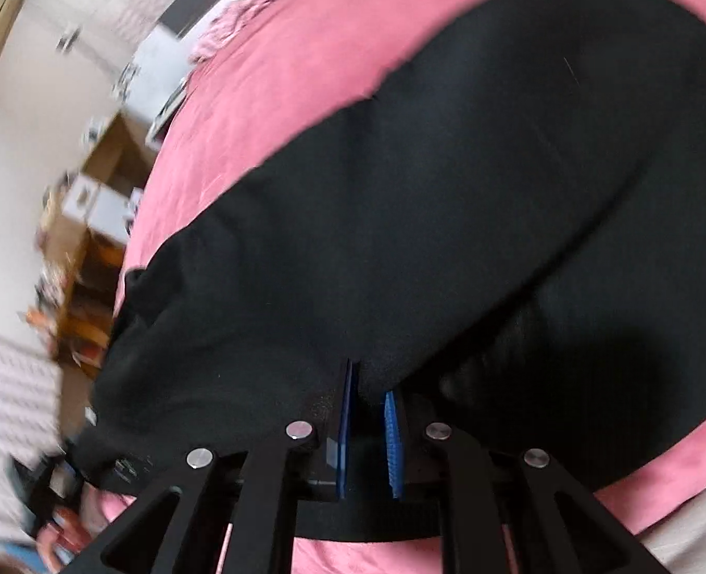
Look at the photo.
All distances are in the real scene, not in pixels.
the spot at pixel (574,312)–the spot at pixel (463,187) distance:
2.6 in
Euclidean distance the spot at pixel (609,112) to the spot at pixel (192,99):
38.7 in
depth reading for the spot at pixel (609,112):
3.7 in
